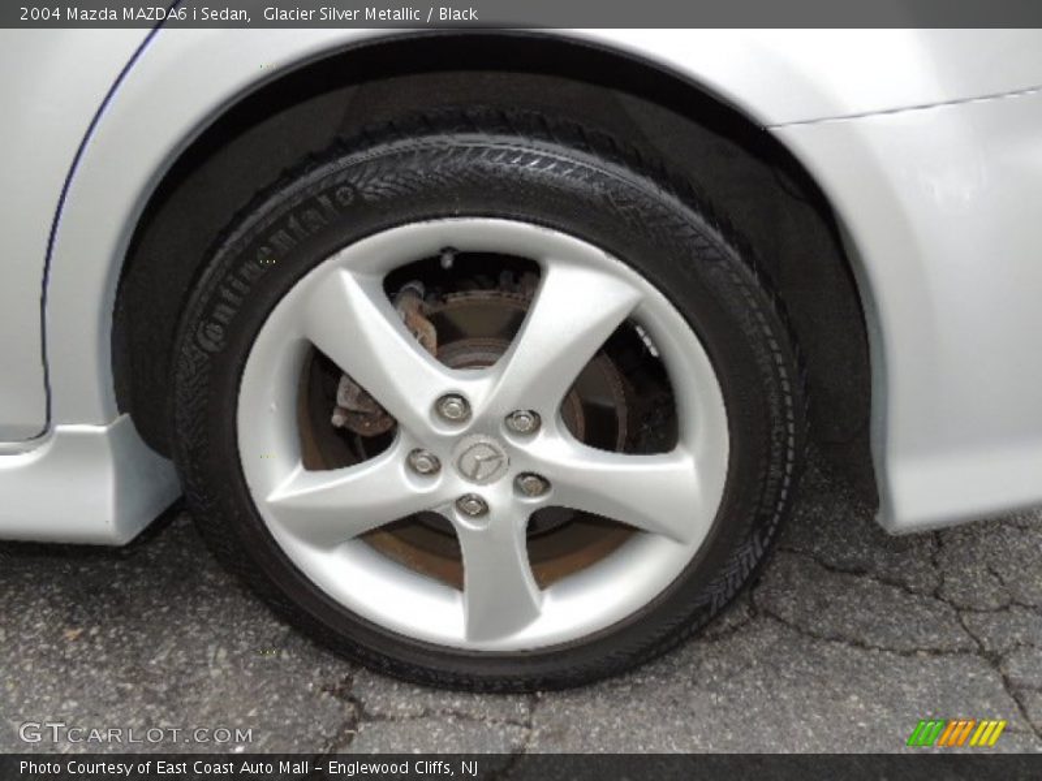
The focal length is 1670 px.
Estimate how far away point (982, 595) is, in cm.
185.3
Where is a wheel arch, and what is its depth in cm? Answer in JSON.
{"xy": [485, 80], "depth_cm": 154.2}
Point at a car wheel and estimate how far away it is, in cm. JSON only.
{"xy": [487, 404], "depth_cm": 155.1}
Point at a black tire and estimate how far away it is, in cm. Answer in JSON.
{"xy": [533, 195], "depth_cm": 148.2}
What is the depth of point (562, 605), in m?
1.667
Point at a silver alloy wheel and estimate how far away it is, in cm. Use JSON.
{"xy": [491, 398], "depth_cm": 154.8}
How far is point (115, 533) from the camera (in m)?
1.628
